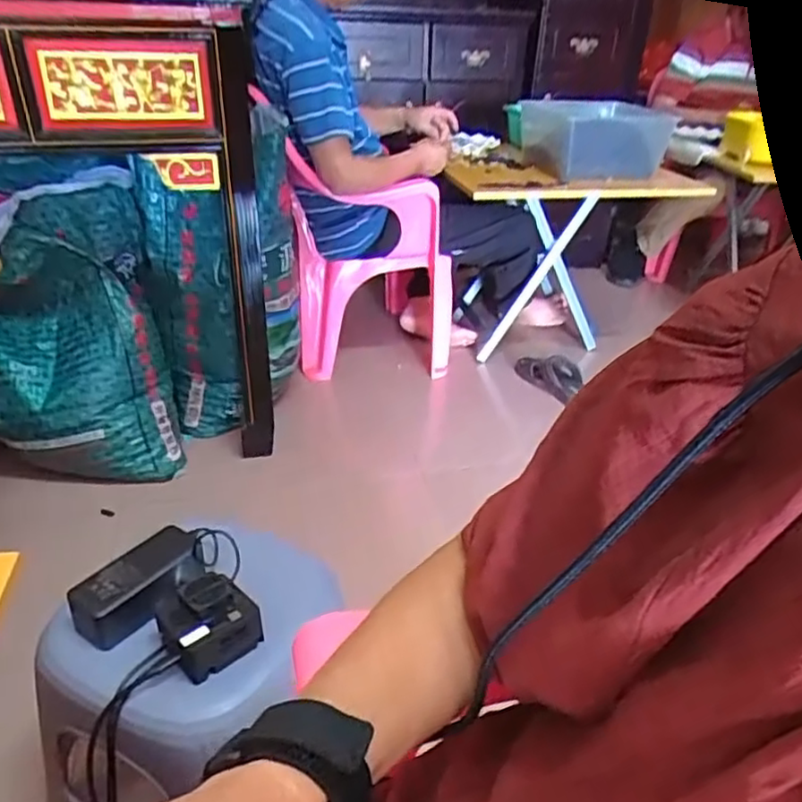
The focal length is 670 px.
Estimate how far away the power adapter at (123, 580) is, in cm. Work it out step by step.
Edge pixels: (73, 621), (196, 537)
Actual size ≈ 15.3 cm
Size in the image = sqrt((196 - 73)^2 + (621 - 537)^2) = 149 px
Distance from the camera = focal length * actual size / size in the image = 670 * 15.3 / 149 = 68.8 cm
